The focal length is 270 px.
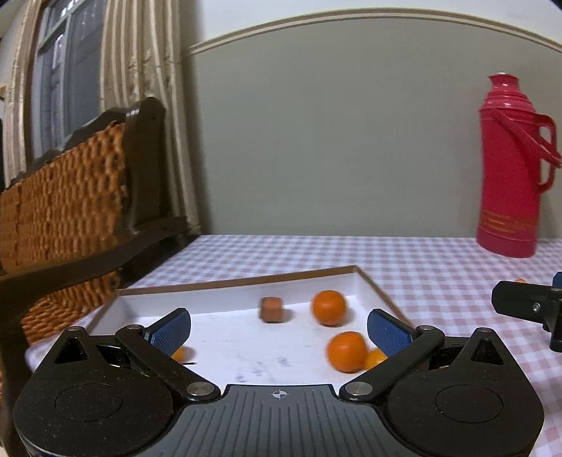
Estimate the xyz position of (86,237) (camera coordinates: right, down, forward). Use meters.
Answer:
(-0.528, 0.015, 0.596)

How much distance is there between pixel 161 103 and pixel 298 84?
1.184 feet

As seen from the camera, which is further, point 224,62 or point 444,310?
point 224,62

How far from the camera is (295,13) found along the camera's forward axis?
533 mm

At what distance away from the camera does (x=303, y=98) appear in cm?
58.3

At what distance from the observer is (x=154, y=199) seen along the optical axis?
2.073 feet

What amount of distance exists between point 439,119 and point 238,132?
48.8 centimetres

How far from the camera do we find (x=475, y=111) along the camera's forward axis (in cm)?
45.7

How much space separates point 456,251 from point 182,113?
0.730 meters

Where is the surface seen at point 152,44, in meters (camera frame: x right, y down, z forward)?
(-0.368, -0.541, 0.583)

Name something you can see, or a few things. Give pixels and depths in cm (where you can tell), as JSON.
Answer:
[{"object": "smaller orange fruit", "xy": [376, 358]}, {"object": "shallow white tray", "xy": [374, 285], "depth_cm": 29.0}, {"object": "checked tabletop", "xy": [442, 271], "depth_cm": 38.4}]

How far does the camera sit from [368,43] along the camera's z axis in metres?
0.497

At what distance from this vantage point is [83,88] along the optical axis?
0.940 m

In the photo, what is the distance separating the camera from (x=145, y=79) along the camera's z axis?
621mm

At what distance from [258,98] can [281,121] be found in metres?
0.087

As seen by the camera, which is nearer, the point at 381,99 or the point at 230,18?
the point at 381,99

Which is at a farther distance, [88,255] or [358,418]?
[88,255]

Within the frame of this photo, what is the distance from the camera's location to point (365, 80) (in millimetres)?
526
